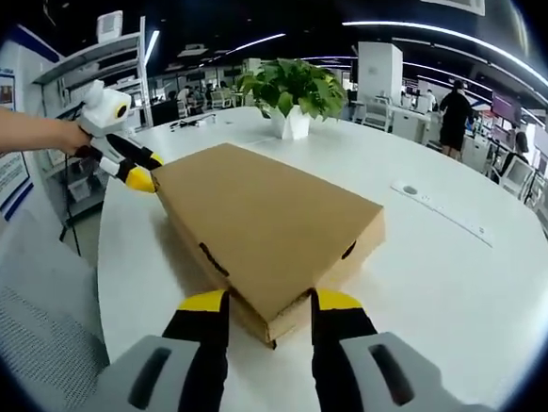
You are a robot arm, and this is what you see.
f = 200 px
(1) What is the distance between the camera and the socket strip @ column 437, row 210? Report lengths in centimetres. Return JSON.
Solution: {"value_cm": 31.5}
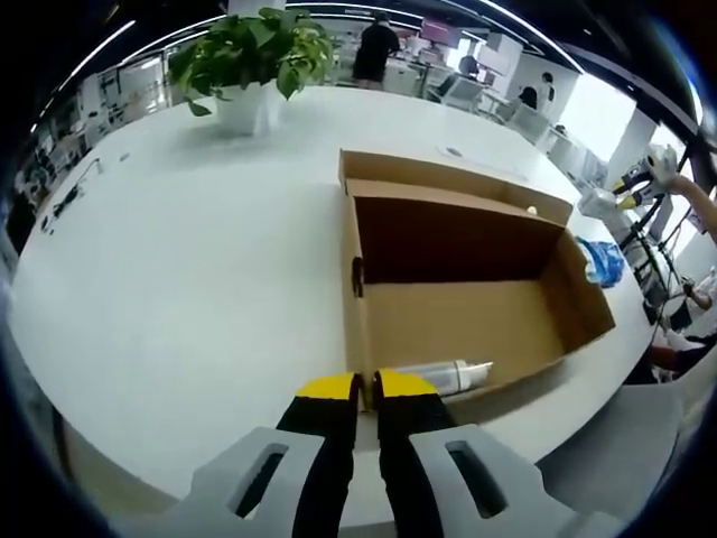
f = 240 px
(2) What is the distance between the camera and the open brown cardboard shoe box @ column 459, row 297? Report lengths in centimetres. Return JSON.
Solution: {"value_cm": 24.7}
